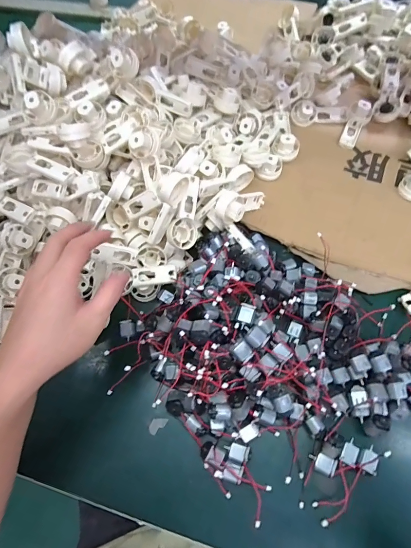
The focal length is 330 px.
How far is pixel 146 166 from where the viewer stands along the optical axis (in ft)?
1.393

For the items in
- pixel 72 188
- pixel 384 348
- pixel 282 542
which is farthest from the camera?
pixel 72 188

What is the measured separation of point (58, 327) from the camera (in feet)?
0.881

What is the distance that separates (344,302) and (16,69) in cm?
53.0

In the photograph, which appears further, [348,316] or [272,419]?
[348,316]

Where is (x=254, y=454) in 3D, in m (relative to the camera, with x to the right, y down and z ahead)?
(0.054, 0.196, 0.357)

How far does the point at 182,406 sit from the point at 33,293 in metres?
0.203

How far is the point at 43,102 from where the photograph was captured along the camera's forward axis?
16.13 inches

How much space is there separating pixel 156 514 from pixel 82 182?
391 mm

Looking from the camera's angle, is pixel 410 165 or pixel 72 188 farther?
pixel 410 165

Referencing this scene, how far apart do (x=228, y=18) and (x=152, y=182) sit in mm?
466

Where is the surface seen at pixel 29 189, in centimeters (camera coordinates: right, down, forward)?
(-24.2, -11.7, 45.4)

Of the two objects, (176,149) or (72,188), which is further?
(176,149)

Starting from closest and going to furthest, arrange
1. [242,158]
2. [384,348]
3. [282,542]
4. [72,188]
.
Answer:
[282,542], [384,348], [72,188], [242,158]

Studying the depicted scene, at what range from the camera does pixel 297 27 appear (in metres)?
0.620

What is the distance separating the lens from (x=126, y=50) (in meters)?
0.445

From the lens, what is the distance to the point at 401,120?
543 millimetres

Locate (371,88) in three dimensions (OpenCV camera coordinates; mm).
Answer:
(287, -320, 567)

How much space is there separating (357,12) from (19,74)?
1.864 feet

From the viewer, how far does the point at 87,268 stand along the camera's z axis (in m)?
0.423

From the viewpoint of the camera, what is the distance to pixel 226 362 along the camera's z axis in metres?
0.345

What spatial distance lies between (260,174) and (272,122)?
106 mm

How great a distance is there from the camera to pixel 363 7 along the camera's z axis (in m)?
0.575
